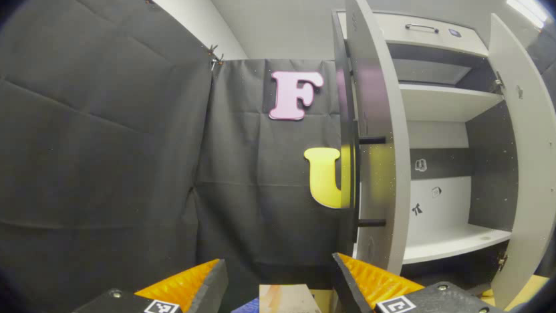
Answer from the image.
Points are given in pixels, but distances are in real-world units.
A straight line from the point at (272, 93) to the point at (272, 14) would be 186.1 cm long.
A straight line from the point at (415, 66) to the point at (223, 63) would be 118.5 cm long.
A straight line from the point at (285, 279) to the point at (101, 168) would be 99.0 cm long.
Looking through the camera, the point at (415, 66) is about 54.8 cm away.
